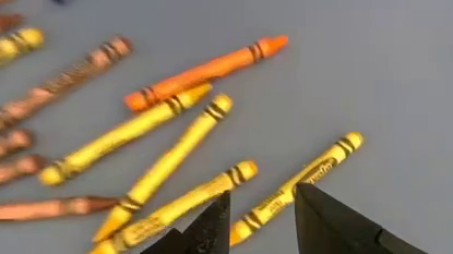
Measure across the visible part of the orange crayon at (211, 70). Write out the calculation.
Physical size: about 9.3 cm
Edges: (126, 106), (288, 38)
Size in pixels = sqrt((288 - 126)^2 + (106 - 38)^2) = 176 px
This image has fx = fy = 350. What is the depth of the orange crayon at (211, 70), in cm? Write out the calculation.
Depth = focal length * physical size / size in pixels = 350 * 9.3 / 176 = 18.5 cm
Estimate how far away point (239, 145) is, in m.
0.179
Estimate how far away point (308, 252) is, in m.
0.091
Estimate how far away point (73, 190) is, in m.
0.168
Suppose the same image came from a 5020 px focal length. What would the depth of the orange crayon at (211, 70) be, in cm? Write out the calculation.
Depth = focal length * physical size / size in pixels = 5020 * 9.3 / 176 = 265.3 cm
